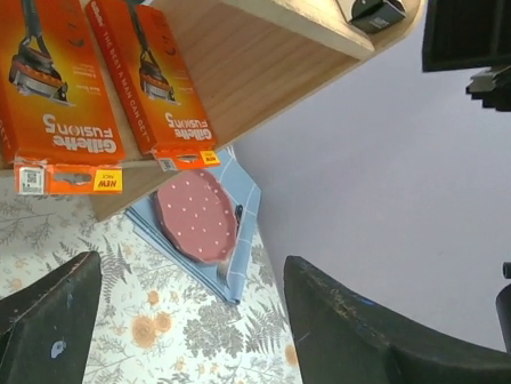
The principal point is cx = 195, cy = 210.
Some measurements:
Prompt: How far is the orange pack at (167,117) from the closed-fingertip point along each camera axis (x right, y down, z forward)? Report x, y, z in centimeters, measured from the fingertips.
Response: (-2.7, -11.3, 31.1)

